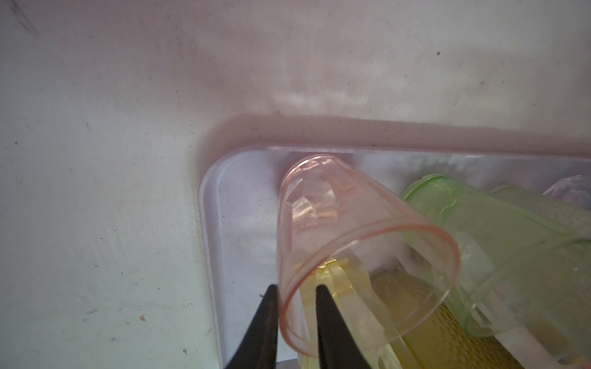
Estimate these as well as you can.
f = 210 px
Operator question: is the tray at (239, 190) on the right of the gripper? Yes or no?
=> no
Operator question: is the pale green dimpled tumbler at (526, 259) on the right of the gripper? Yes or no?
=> yes
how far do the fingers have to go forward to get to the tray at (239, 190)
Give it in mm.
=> 55mm
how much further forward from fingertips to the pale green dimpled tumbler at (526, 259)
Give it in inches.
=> 0.3in
